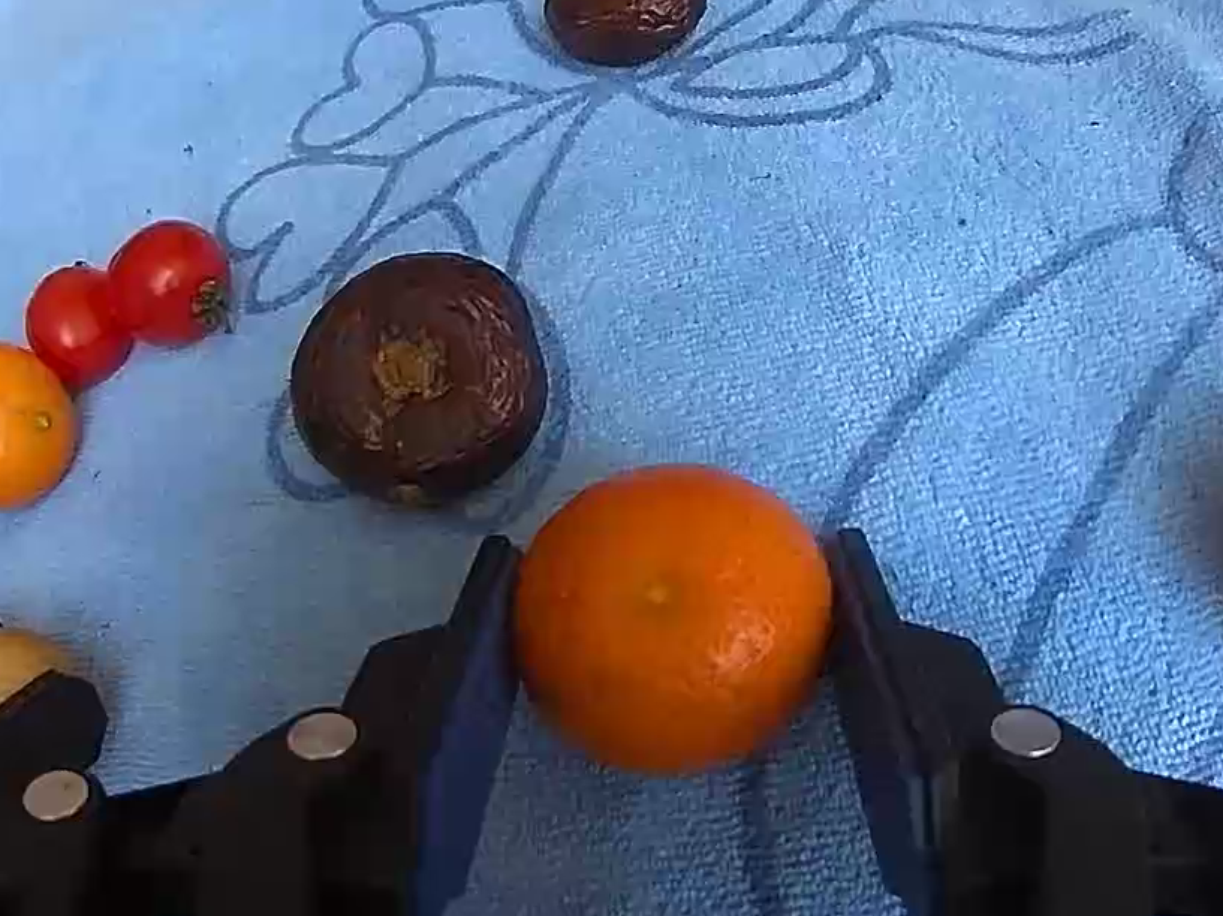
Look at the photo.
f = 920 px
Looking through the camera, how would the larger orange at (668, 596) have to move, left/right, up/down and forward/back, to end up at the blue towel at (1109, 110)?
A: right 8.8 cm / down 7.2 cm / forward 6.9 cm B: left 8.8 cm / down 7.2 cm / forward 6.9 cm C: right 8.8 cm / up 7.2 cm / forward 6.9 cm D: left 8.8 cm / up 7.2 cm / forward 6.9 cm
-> C
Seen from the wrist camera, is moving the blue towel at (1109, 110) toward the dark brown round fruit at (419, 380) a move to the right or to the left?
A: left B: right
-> A
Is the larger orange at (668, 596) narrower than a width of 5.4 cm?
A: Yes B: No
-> A
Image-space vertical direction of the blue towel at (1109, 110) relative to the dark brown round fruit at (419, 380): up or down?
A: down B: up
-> B
